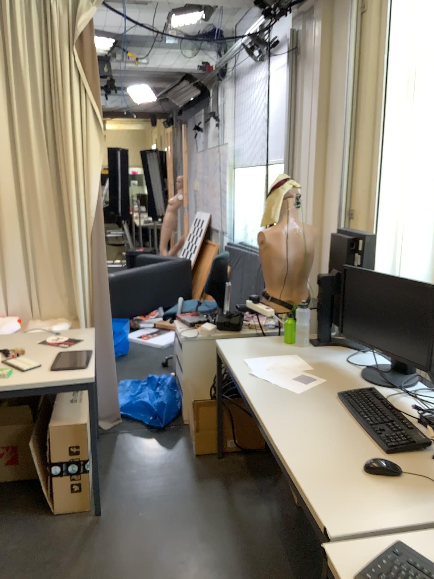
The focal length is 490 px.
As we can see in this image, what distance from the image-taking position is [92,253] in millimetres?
3037

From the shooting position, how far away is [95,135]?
2.94 m

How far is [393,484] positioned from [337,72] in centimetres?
247

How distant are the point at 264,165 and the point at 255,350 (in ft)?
8.87

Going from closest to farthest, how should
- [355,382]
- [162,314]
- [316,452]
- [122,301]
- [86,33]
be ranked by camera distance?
1. [316,452]
2. [355,382]
3. [86,33]
4. [162,314]
5. [122,301]

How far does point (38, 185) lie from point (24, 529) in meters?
1.94

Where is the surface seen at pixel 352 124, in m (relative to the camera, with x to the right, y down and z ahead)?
(0.82, -0.95, 2.90)

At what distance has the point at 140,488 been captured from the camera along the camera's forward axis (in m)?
2.59

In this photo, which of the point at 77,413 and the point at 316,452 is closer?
the point at 316,452

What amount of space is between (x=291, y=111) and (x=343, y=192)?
0.95m

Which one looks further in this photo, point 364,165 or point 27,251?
point 27,251

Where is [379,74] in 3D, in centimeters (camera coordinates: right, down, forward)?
(88, -112, 260)

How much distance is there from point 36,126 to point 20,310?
3.92 ft

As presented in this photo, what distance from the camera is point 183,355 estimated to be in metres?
3.33

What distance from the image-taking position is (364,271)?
234 centimetres

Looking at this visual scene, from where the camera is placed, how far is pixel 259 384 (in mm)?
2139

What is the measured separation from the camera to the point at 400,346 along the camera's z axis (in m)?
2.10

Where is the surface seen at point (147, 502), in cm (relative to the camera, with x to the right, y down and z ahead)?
(-35, 112, 248)

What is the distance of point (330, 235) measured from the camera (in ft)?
10.2

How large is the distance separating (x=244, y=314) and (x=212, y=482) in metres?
1.06

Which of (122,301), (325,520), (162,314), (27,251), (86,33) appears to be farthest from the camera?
(122,301)

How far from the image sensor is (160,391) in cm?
344

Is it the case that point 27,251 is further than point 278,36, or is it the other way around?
point 278,36
